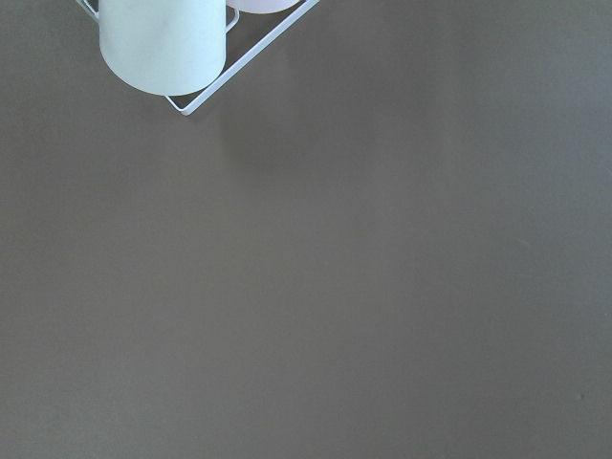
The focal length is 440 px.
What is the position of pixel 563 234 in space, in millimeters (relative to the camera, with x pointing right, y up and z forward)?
(213, -2, 368)

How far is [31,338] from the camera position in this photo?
0.36 m

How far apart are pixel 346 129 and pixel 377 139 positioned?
0.087 ft

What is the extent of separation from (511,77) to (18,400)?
48.6 cm

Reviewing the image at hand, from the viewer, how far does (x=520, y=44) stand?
1.206ft

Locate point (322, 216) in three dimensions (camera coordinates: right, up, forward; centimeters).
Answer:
(1.3, 1.3, 36.7)

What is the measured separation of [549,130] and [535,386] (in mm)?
213

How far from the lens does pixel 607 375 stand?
36.9 centimetres

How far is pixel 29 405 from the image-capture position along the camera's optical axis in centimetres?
36.4

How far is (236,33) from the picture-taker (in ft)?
1.20

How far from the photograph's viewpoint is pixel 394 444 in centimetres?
36.7

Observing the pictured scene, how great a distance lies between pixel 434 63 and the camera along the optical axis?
36.7cm

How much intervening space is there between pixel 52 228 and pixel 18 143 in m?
0.07

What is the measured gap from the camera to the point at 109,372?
1.197ft

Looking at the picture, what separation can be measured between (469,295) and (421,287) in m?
0.04

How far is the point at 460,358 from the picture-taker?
1.206ft

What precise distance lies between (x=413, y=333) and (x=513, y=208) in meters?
0.13

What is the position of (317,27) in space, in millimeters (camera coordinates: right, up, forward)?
(9, 169, 366)
